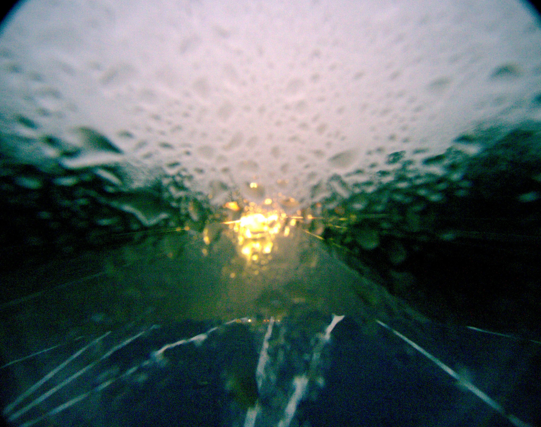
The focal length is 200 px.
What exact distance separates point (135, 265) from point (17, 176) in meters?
26.0

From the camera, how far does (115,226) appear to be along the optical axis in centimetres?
3609

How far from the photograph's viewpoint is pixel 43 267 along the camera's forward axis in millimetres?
7803

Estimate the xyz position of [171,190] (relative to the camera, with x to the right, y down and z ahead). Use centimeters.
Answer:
(-2527, -577, 5089)

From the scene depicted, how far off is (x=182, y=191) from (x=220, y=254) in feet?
180

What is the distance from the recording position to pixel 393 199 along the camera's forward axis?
1952 inches

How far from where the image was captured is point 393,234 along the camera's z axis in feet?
25.1

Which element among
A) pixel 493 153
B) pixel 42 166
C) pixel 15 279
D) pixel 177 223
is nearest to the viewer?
pixel 15 279

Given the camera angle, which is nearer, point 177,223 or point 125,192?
point 125,192

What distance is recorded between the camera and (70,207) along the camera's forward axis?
22.1 metres

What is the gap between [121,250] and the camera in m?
11.4

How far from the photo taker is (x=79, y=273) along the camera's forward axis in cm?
662

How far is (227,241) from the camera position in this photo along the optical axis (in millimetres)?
13476

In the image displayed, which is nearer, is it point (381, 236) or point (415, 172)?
point (381, 236)

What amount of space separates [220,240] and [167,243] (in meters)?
3.53

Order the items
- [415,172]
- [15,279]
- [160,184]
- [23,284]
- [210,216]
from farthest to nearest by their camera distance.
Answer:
[210,216] → [160,184] → [415,172] → [15,279] → [23,284]

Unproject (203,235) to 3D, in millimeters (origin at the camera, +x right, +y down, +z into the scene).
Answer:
(-6455, 2130, 18901)

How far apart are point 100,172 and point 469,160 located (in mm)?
55868

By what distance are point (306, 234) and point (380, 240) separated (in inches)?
391

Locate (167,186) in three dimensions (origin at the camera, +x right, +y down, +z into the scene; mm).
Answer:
(-26998, -6989, 52152)

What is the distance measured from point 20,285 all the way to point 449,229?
1132 cm

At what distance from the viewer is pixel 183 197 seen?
57803 mm

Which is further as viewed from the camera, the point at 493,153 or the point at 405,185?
the point at 405,185
